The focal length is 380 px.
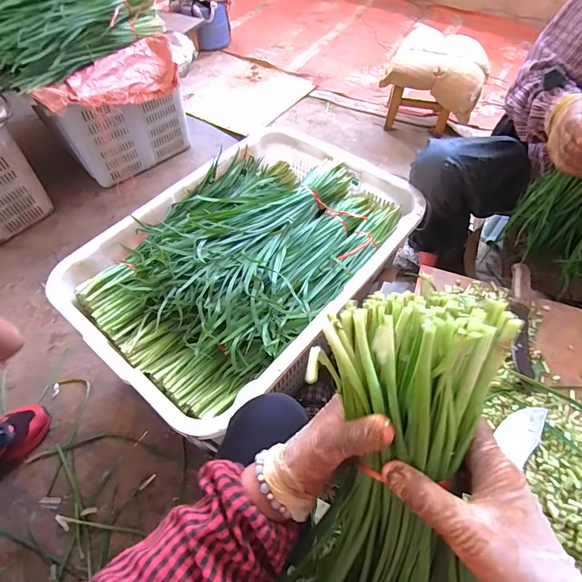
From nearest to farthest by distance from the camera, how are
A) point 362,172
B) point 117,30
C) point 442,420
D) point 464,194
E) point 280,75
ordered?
point 442,420
point 464,194
point 362,172
point 117,30
point 280,75

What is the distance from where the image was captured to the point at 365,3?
218.2 cm

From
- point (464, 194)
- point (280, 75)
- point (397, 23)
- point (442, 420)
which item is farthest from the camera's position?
point (397, 23)

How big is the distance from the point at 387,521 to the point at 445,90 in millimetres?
1399

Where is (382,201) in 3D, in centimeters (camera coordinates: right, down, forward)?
(21.6, -21.1, 88.8)

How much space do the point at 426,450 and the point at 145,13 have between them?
154.1cm

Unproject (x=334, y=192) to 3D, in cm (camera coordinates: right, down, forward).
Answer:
(10.1, -23.0, 87.5)

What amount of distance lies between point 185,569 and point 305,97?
1798 mm

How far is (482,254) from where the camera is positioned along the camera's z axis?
1.193m

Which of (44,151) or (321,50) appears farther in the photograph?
(321,50)

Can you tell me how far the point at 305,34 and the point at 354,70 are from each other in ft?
1.542

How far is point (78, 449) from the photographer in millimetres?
858

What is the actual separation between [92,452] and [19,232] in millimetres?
796

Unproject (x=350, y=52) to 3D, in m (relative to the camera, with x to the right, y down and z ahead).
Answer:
(0.304, -1.219, 1.918)

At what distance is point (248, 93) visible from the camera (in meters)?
1.727

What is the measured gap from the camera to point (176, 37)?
1.240 meters

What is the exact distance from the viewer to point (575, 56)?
2.357 feet

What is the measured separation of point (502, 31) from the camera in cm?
206.3

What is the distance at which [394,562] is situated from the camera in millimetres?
279

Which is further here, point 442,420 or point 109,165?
point 109,165

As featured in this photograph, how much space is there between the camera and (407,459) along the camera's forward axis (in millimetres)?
266

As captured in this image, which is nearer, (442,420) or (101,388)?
(442,420)

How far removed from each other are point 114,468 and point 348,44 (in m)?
2.139
